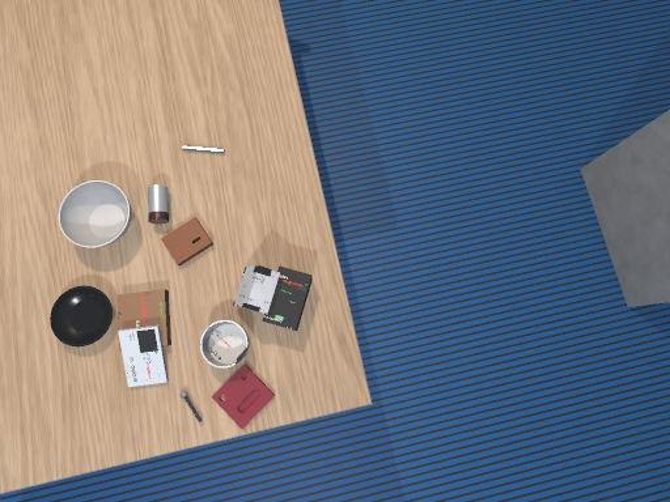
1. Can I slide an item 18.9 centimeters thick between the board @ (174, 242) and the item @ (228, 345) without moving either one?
no
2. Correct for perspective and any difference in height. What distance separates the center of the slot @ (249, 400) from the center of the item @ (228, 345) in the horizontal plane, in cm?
9.9 centimeters
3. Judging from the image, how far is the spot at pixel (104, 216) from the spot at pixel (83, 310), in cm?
16.4 centimeters
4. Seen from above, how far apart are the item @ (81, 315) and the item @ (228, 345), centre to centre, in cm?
24.1 centimeters
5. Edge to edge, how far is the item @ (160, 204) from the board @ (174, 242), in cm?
1.9 centimeters
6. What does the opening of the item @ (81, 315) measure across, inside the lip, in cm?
9.4 centimeters
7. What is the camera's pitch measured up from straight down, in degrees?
11°
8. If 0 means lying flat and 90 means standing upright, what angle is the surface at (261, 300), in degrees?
27°
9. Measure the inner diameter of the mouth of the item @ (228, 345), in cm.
6.9 centimeters
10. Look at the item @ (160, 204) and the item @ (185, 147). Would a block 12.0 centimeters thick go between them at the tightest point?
no
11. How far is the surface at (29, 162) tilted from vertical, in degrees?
90°
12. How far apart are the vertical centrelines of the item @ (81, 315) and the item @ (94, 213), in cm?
16.6 centimeters
